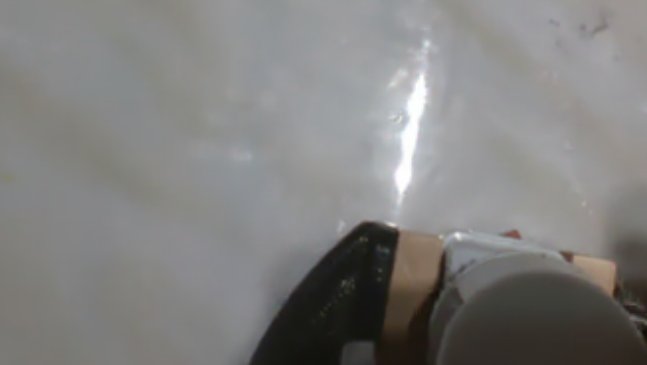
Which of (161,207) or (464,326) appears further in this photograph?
(161,207)

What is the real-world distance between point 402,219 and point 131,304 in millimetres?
98

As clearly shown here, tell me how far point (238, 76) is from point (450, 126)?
77 millimetres

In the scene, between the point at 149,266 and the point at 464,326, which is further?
the point at 149,266

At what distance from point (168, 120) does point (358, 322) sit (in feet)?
0.33

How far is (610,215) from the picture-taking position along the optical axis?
0.31m

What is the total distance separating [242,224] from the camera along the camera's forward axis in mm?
313

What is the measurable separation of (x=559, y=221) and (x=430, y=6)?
88 millimetres

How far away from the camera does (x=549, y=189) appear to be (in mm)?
311

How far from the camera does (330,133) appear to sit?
1.028ft

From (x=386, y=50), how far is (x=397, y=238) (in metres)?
0.07

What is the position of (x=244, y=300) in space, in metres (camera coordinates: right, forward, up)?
(-0.027, 0.312, -0.040)

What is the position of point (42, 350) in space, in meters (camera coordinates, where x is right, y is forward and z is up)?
(-0.095, 0.313, -0.057)

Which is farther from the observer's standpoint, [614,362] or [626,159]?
[626,159]

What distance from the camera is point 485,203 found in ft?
1.02

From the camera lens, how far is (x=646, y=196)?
0.31 metres

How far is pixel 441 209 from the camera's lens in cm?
31.1

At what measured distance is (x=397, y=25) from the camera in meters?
0.31

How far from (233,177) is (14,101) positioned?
0.263ft

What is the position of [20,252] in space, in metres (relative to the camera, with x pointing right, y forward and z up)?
(-0.103, 0.314, -0.024)

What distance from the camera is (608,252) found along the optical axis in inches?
12.17
